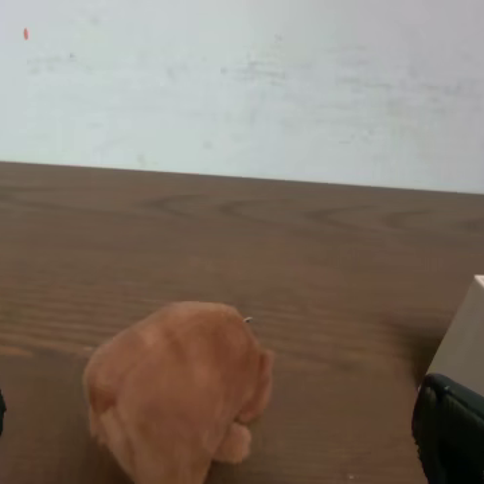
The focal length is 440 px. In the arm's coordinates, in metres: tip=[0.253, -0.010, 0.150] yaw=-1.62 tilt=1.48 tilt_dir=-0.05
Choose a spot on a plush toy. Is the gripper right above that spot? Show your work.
Plush toy: at (178, 390)
Spot straight below the gripper: below the image
Gap right in the image ≈ -0.003 m
Gap up in the image ≈ 0.079 m
Image right, in the arm's axes = (cos(yaw), sin(yaw)) = (cos(-1.62), sin(-1.62)) = (-0.049, -0.999)
Image up, in the arm's axes = (-sin(yaw), cos(yaw)) = (0.999, -0.049)
Move = gap right × image right + gap up × image up = -0.003 × (-0.049, -0.999) + 0.079 × (0.999, -0.049) = (0.079, -0.001) m
Target = tip + move = (0.253, -0.010) + (0.079, -0.001) = (0.332, -0.011) m
Length of the move = √(0.079² + (-0.001)²) = 0.079 m
Lined up (within 0.02 m)? 0.079 ≥ 0.02, so no
